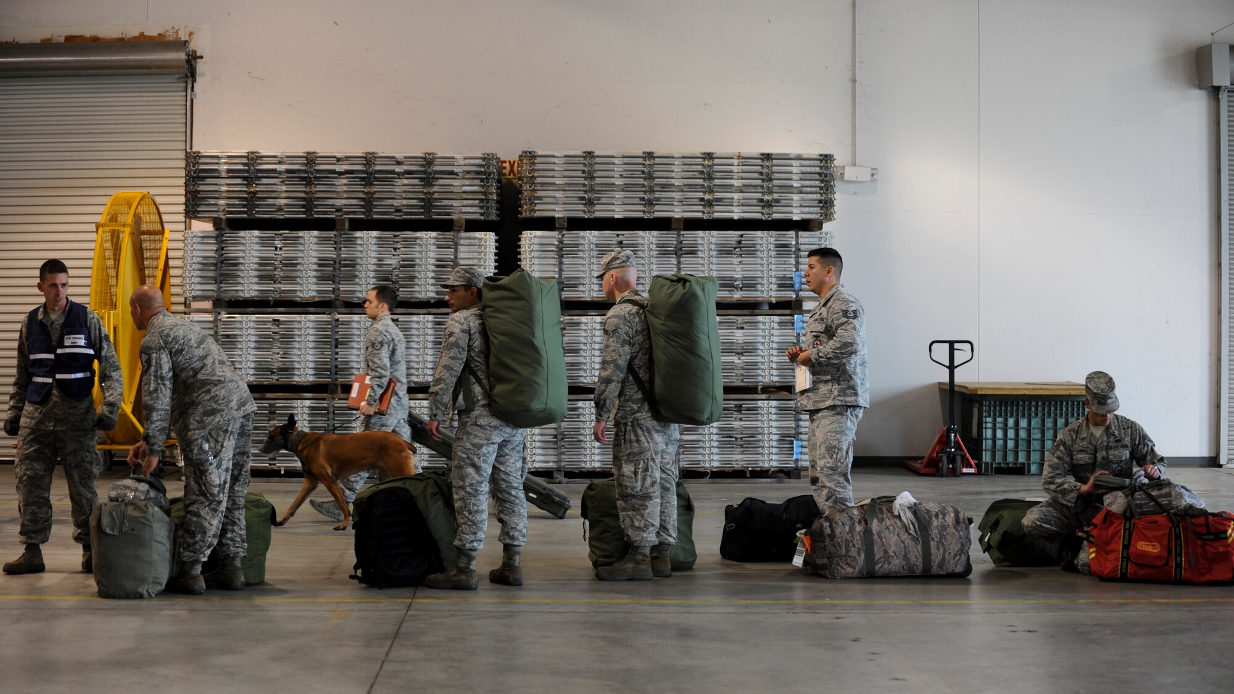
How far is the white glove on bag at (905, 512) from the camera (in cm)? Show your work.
Edge pixels: (908, 491), (911, 533)
True size ≈ 27.0 cm
Size in the image = √((911 − 908)² + (533 − 491)²) = 42 px
Focal length ≈ 1000 px
Distance = focal length × true size / size in the image = 1000 × 27.0 / 42 = 642.9 cm
